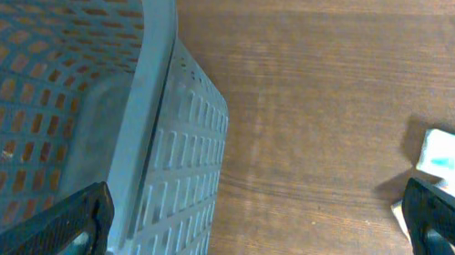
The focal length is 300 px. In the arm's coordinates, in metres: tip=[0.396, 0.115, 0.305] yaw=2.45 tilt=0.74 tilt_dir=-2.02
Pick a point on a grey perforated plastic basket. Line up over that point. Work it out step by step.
Grey perforated plastic basket: at (98, 105)
Going straight down, the gripper lands at: (309, 176)
Error right in the image ≈ -0.316 m
Error up in the image ≈ 0.101 m
Image right, in the arm's axes = (cos(yaw), sin(yaw)) = (cos(2.45), sin(2.45)) = (-0.770, 0.638)
Image up, in the arm's axes = (-sin(yaw), cos(yaw)) = (-0.638, -0.770)
Move = error right × image right + error up × image up = -0.316 × (-0.770, 0.638) + 0.101 × (-0.638, -0.770) = (0.179, -0.279) m
Target = tip + move = (0.396, 0.115) + (0.179, -0.279) = (0.575, -0.164) m
Length of the move = √(0.179² + (-0.279)²) = 0.331 m
Already lined up (within 0.02 m)? 0.331 ≥ 0.02, so no
